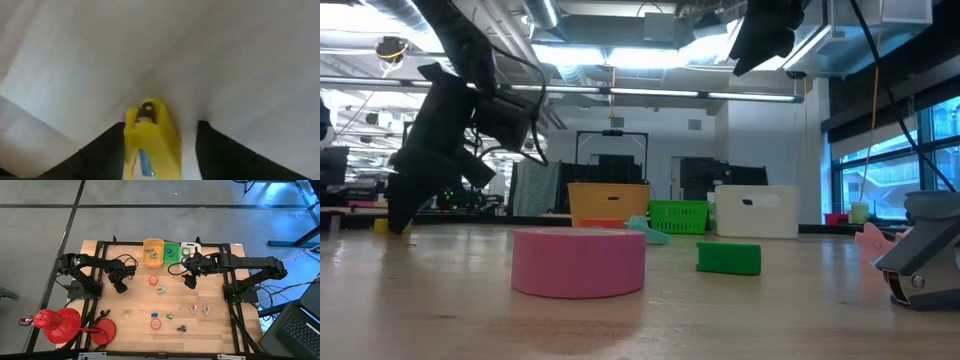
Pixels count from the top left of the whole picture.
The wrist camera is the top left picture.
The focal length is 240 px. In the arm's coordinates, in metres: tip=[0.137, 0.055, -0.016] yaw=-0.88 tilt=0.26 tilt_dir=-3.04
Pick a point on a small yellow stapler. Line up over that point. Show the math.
Small yellow stapler: pixel (152, 141)
Where the gripper would land: (159, 133)
Offset right in the image ≈ -0.002 m
Offset up in the image ≈ 0.010 m (as if seen from straight overhead; perspective puts the point's pixel below the landing spot)
Image right, in the arm's axes = (cos(yaw), sin(yaw)) = (cos(-0.88), sin(-0.88)) = (0.637, -0.771)
Image up, in the arm's axes = (-sin(yaw), cos(yaw)) = (0.771, 0.637)
Move = offset right · image right + offset up · image up = -0.002 · (0.637, -0.771) + 0.010 · (0.771, 0.637) = (0.006, 0.008) m
Target = tip + move = (0.137, 0.055) + (0.006, 0.008) = (0.143, 0.063) m
Length of the move = √(0.006² + 0.008²) = 0.010 m
Lined up to begin with (within 0.02 m)? 0.010 < 0.02, so yes
